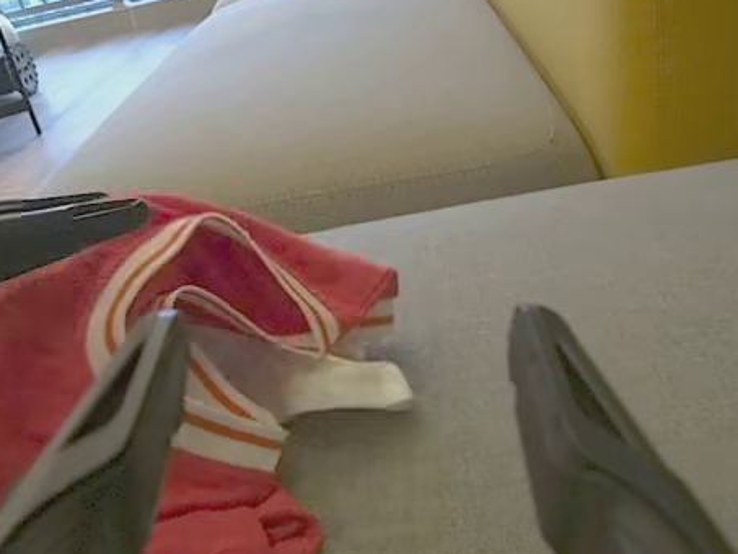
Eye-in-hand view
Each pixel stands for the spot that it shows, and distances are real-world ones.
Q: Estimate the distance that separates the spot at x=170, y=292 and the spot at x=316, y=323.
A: The spot at x=170, y=292 and the spot at x=316, y=323 are 5.9 cm apart.
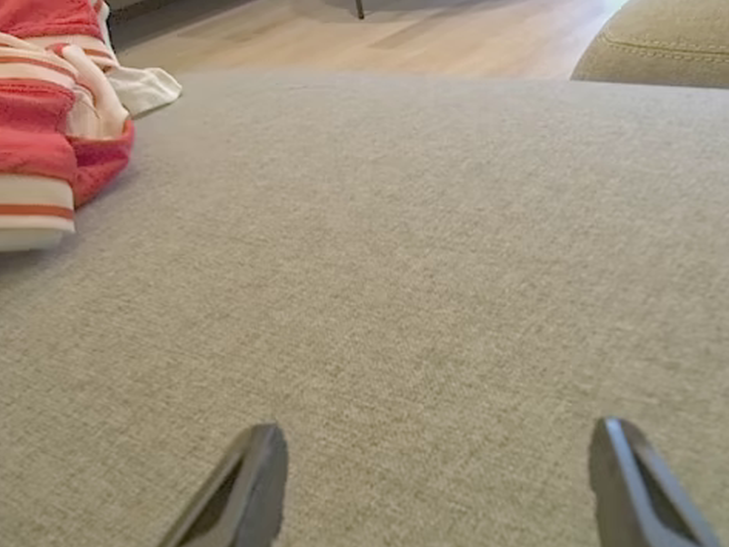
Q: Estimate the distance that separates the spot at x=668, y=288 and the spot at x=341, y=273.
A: The spot at x=668, y=288 and the spot at x=341, y=273 are 8.3 cm apart.
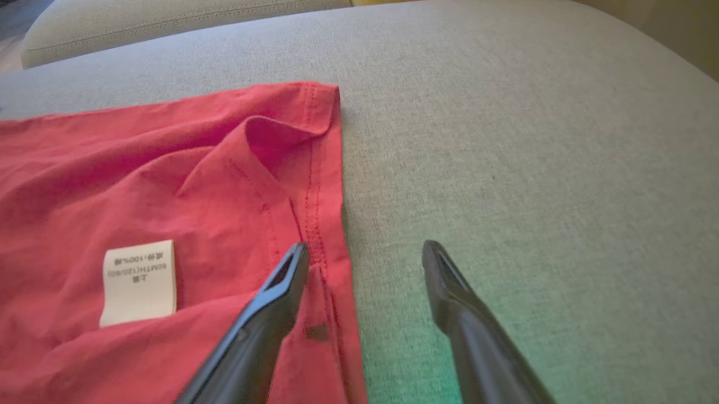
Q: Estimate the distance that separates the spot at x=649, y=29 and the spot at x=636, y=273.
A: The spot at x=649, y=29 and the spot at x=636, y=273 are 42.7 cm apart.
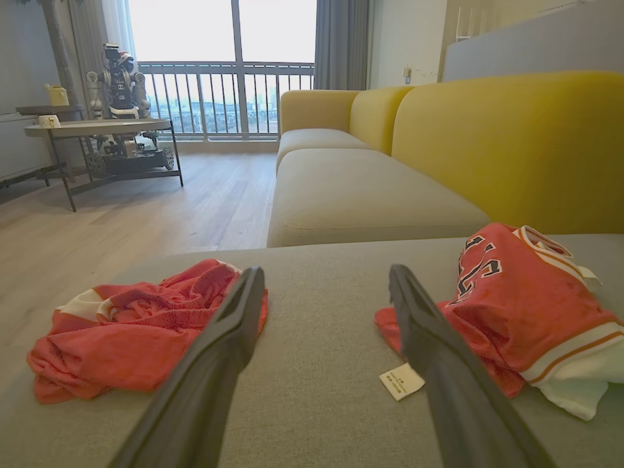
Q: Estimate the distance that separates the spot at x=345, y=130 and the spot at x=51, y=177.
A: The spot at x=345, y=130 and the spot at x=51, y=177 are 236.9 cm apart.
